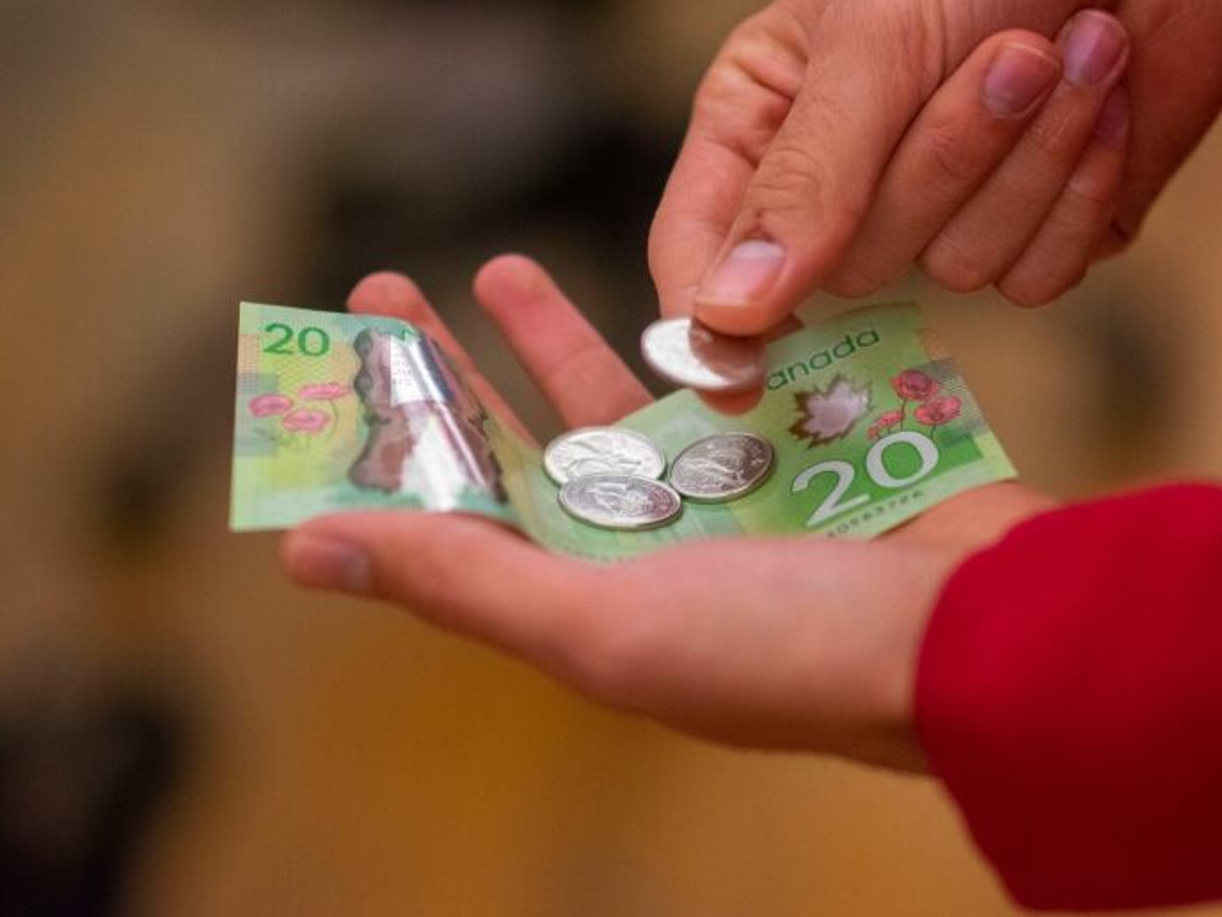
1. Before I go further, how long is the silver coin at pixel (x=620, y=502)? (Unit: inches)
Roughly 0.9 in at its longest.
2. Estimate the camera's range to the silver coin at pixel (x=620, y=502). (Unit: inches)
16.0 in.
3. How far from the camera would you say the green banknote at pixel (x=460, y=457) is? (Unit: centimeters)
I'd estimate 38.1 cm.
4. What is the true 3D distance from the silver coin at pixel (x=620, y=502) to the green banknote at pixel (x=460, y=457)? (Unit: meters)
The distance is about 0.037 m.
